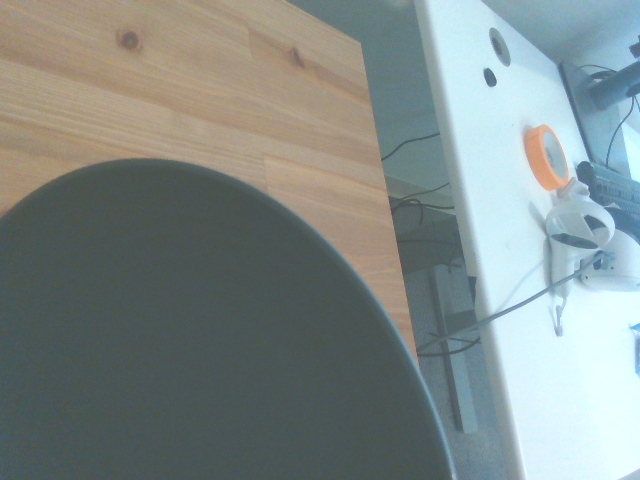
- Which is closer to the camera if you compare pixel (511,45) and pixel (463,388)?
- Pixel (511,45)
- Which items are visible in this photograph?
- The photograph shows a large dark rounded object, a wooden surface, a white tabletop, an orange ring-shaped roll, white devices and several cables.
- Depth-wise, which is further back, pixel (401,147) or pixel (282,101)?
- Pixel (401,147)
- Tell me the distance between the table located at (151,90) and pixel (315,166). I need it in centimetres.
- 17.7 centimeters
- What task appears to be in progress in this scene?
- No clear task is evident.
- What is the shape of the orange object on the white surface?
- It is shaped like a ring.
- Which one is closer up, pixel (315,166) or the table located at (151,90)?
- The table located at (151,90)
